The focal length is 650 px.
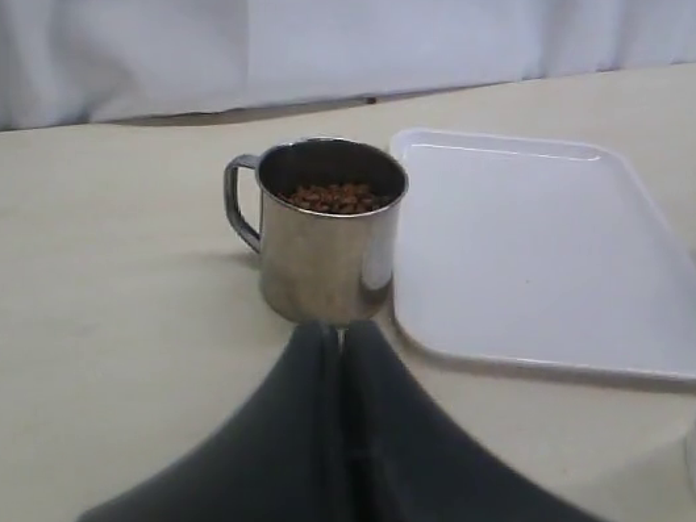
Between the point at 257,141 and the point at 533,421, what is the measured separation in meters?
0.322

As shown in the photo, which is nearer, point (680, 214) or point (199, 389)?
point (199, 389)

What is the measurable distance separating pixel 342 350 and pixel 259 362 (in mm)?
244

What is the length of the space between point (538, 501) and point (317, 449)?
0.025 metres

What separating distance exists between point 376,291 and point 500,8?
0.376 metres

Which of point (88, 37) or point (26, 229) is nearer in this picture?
point (26, 229)

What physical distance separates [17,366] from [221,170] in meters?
0.215

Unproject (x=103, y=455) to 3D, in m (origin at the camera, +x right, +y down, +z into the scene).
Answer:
(-0.108, 0.085, 0.292)

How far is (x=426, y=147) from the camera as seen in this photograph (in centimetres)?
53.9

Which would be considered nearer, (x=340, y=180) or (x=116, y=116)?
(x=340, y=180)

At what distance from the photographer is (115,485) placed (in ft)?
0.923

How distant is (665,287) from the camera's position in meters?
0.413

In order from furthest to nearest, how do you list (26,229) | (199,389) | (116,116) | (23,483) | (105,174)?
(116,116) → (105,174) → (26,229) → (199,389) → (23,483)

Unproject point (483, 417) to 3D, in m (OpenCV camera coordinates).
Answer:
(0.066, 0.076, 0.324)

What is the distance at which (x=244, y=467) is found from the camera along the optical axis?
7.0 centimetres

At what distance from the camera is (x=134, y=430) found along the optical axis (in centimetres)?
30.4

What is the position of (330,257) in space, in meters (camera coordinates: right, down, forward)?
(-0.009, -0.002, 0.337)

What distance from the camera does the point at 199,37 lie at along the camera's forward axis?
20.17 inches

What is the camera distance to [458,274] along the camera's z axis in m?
0.411

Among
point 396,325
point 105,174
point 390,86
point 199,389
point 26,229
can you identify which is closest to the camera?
point 199,389

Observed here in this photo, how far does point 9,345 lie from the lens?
13.35 inches

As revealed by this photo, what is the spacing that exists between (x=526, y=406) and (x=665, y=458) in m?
0.064

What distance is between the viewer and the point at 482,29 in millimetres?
617
